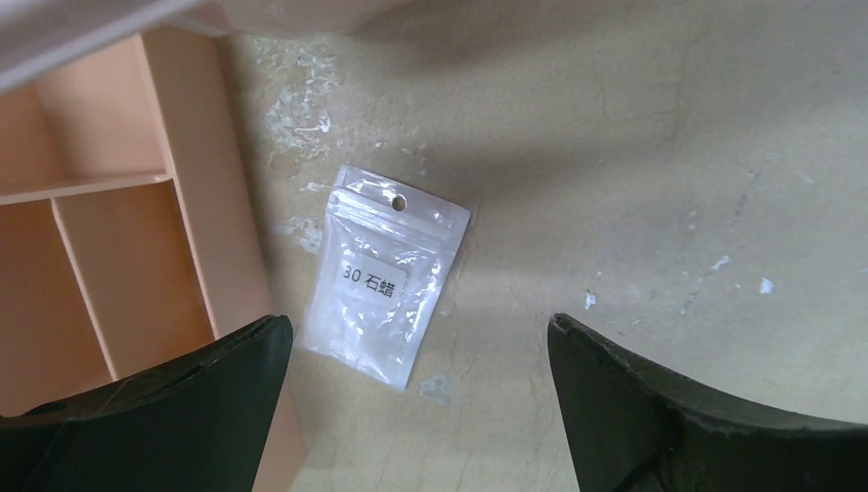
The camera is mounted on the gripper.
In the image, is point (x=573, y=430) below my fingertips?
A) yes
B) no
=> A
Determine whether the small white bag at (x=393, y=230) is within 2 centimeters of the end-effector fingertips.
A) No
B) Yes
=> A
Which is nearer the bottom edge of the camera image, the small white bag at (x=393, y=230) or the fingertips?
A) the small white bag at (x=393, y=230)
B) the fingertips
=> B
